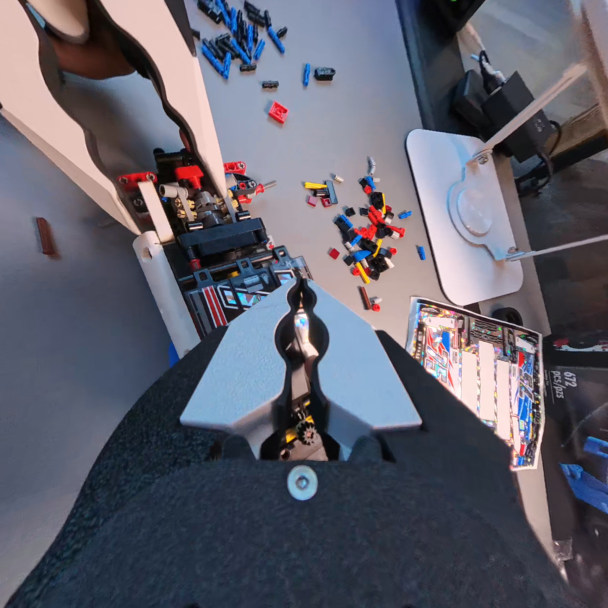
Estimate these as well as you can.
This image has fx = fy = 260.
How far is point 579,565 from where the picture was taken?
29.1 centimeters
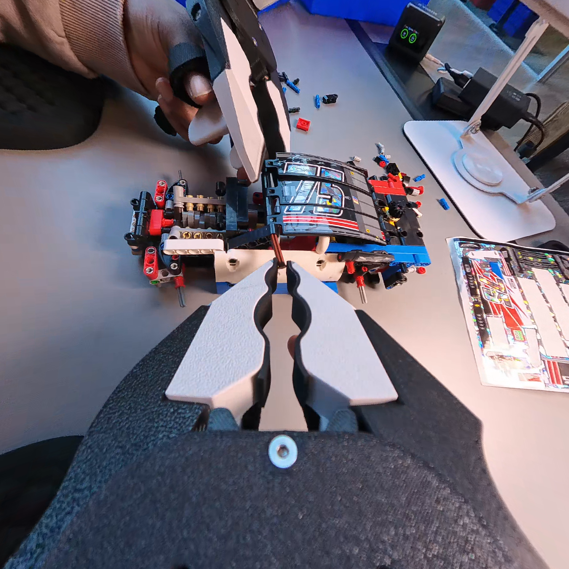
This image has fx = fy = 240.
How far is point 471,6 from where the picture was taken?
330.7 centimeters
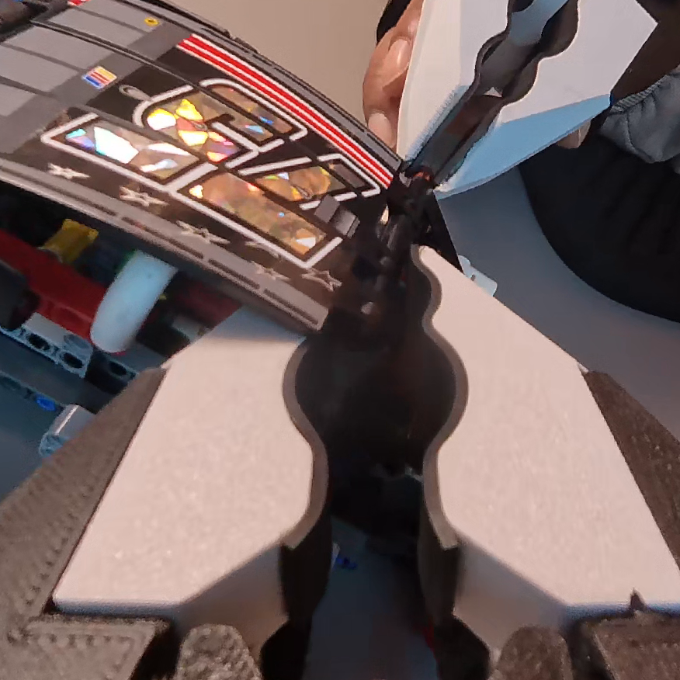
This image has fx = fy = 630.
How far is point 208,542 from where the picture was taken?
7.2 centimeters
